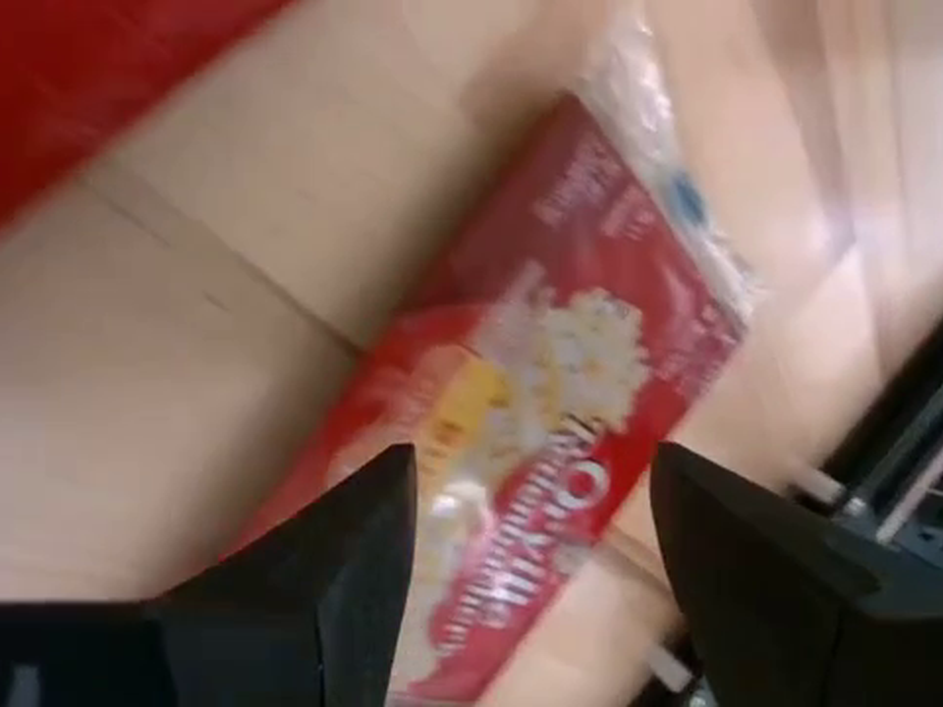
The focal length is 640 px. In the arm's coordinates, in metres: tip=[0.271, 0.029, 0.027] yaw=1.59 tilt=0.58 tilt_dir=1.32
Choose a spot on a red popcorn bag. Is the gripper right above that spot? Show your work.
Red popcorn bag: at (533, 425)
Going straight down, the gripper lands at: (461, 391)
Offset right in the picture: about 0.019 m
Offset up in the picture: about -0.015 m
Picture right, in the arm's axes = (cos(yaw), sin(yaw)) = (cos(1.59), sin(1.59)) = (-0.019, 1.000)
Picture up, in the arm's axes = (-sin(yaw), cos(yaw)) = (-1.000, -0.019)
Move = offset right * picture right + offset up * picture up = 0.019 * (-0.019, 1.000) + (-0.015) * (-1.000, -0.019) = (0.015, 0.019) m
New position = tip + move = (0.271, 0.029) + (0.015, 0.019) = (0.286, 0.048) m
Length of the move = sqrt(0.015^2 + 0.019^2) = 0.024 m
Lined up (within 0.02 m)? 0.024 >= 0.02, so no
